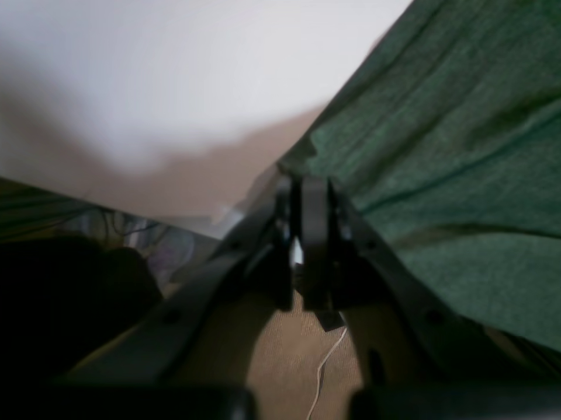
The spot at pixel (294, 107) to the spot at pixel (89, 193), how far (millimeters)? 139 mm
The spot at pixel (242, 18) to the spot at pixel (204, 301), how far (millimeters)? 166 mm
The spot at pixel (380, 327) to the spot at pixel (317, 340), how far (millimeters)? 1002 mm
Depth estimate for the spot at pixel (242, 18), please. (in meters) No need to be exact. 0.18 m
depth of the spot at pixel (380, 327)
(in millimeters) 71 mm
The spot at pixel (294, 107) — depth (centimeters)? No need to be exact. 18 cm
